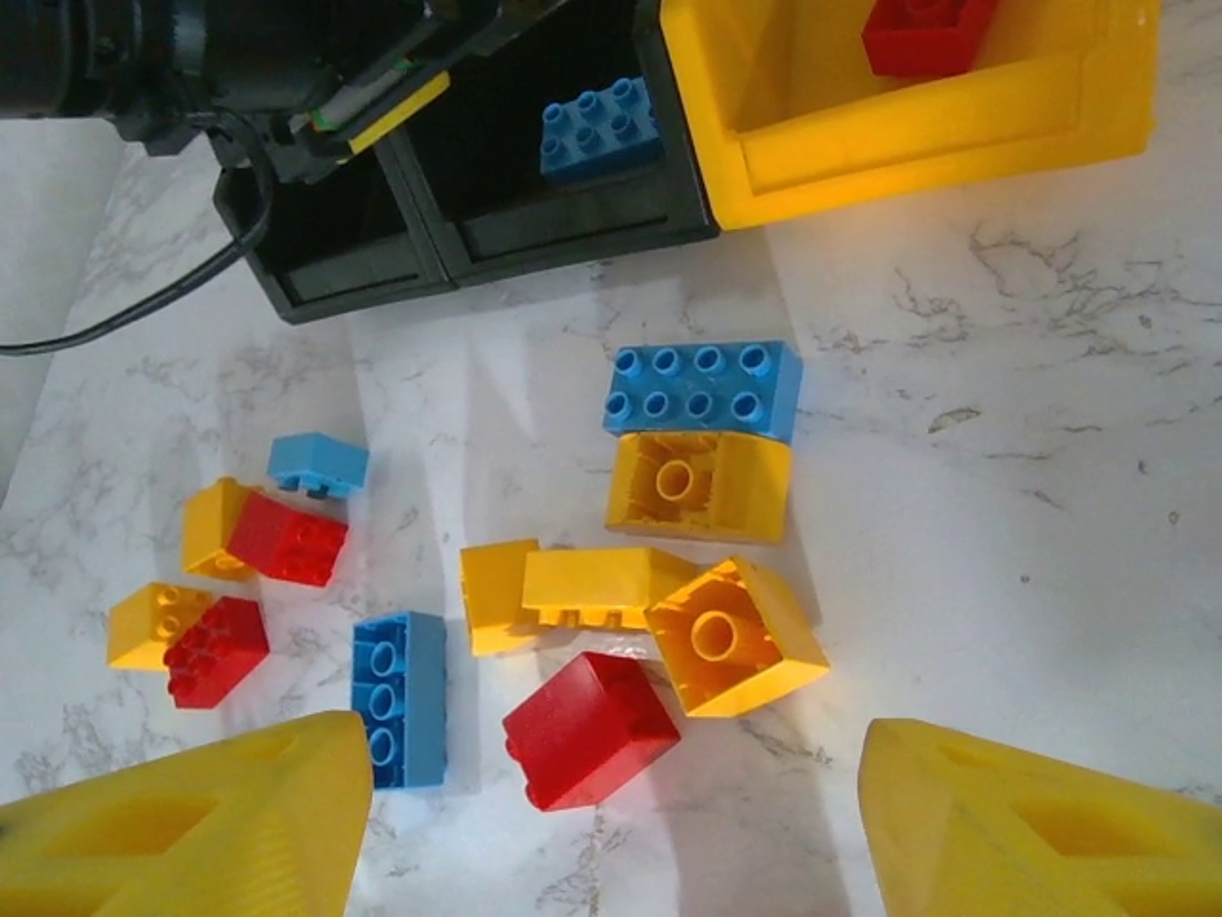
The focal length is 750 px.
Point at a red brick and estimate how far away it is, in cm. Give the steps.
Location: (590, 730)
Edge pixels: (526, 778), (654, 678)
Span in pixels = sqrt((654 - 526)**2 + (778 - 678)**2) = 162 px
True span ~ 5.1 cm
Distance from the camera = focal length * true span / span in pixels = 750 * 5.1 / 162 = 23.6 cm
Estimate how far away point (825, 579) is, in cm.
22.9
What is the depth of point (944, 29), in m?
0.235
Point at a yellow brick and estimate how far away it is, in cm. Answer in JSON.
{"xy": [734, 640], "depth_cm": 19.6}
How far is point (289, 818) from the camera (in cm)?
7.2
